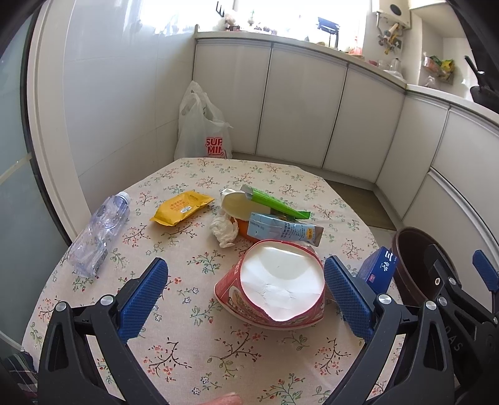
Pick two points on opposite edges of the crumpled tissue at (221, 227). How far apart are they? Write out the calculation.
Physical span ≈ 4.9 cm
Opposite edges: (211, 222), (237, 235)
Apparent span = √((237 − 211)² + (235 − 222)²) = 29 px
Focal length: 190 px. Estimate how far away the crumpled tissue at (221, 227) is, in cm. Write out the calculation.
Distance from the camera = focal length × physical span ÷ apparent span = 190 × 4.9 ÷ 29 = 32.1 cm
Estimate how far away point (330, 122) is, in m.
0.903
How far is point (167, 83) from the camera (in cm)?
64.9
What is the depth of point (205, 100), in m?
0.818
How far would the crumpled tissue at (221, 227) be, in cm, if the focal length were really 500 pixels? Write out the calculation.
Distance from the camera = focal length × physical span ÷ apparent span = 500 × 4.9 ÷ 29 = 84.5 cm
